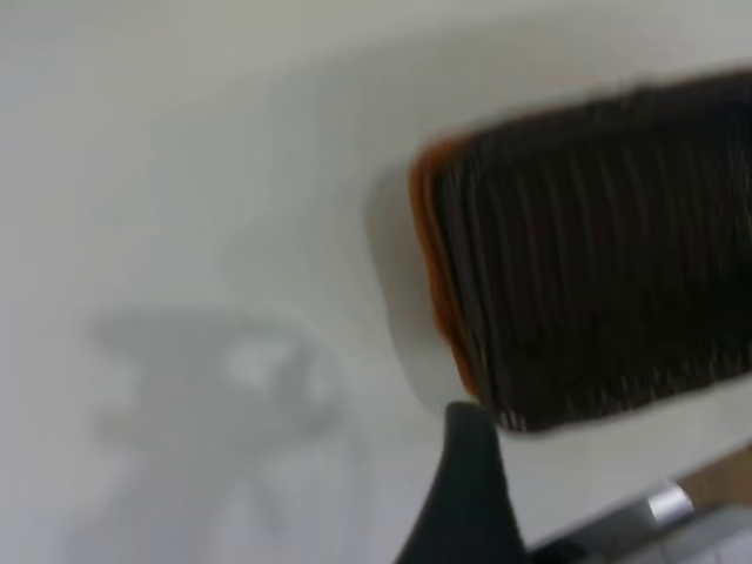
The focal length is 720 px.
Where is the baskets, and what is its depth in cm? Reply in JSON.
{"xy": [599, 247], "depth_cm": 49.8}
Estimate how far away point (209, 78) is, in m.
0.552
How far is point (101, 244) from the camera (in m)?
0.527
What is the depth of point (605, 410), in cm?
46.3
